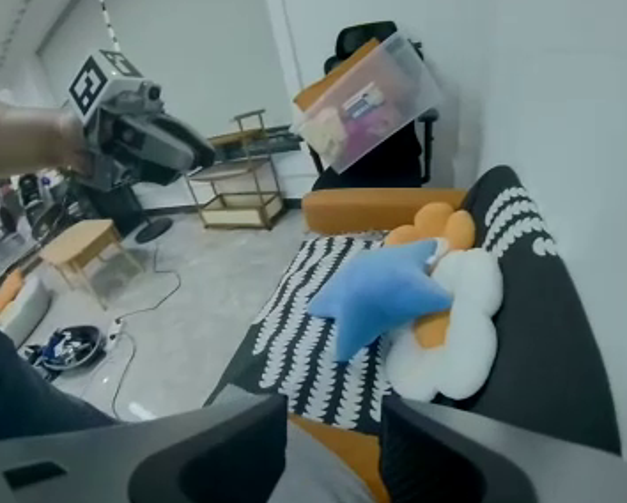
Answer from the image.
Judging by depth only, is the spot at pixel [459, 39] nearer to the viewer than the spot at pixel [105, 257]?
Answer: Yes
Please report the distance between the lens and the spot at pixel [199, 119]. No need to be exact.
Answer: 1.9 m
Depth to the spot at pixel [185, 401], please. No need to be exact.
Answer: 1.0 m
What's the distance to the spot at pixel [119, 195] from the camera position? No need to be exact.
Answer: 2.5 m
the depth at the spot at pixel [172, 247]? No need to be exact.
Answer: 2.1 m
